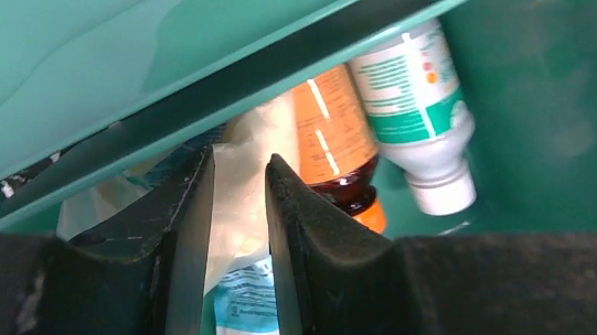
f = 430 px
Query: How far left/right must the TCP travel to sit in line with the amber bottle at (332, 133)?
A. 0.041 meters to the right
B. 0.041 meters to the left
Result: A
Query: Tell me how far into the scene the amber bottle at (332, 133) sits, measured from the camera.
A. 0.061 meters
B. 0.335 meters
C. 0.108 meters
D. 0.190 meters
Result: D
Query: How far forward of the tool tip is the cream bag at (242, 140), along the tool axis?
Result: 0.012 meters
